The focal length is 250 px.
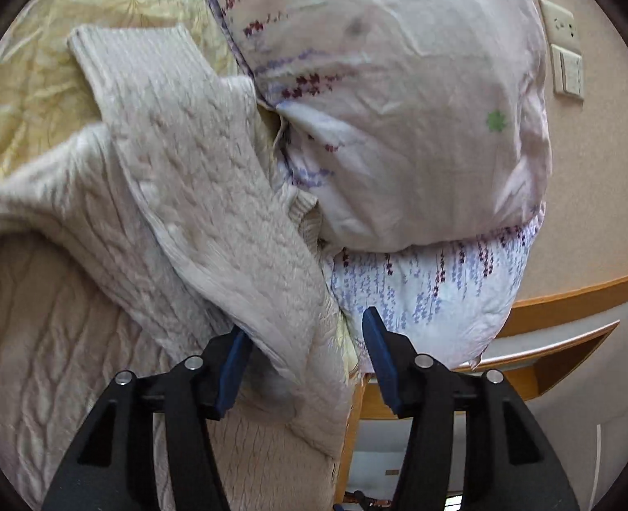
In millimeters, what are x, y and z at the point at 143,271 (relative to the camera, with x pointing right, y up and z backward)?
(-62, -6, -76)

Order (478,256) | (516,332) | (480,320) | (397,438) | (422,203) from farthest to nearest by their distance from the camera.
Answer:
(397,438) > (516,332) > (480,320) > (478,256) > (422,203)

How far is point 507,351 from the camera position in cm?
63.7

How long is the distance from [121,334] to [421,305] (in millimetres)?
402

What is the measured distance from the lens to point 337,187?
0.770ft

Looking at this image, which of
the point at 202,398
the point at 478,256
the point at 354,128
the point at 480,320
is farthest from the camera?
the point at 480,320

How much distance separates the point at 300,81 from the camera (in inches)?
6.17

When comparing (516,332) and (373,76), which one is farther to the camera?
(516,332)

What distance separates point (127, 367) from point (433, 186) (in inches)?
10.14

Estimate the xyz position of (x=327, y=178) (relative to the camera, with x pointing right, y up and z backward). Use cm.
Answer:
(1.3, 7.3, -23.0)

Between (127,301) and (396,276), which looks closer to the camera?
(127,301)

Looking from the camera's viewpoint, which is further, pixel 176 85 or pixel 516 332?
pixel 516 332

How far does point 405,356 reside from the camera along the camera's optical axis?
82 millimetres

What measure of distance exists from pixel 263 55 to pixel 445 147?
163mm

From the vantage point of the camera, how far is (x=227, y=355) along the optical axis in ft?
0.265

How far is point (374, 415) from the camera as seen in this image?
1.451m

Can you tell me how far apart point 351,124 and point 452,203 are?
13.6cm

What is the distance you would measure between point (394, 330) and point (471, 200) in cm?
27.0

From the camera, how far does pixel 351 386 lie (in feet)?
1.500

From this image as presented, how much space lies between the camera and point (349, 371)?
1.497ft

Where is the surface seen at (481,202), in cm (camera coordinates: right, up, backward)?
(18.3, 5.7, -22.6)

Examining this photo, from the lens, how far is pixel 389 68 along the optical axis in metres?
0.132

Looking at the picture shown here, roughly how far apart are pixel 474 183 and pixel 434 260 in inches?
6.86
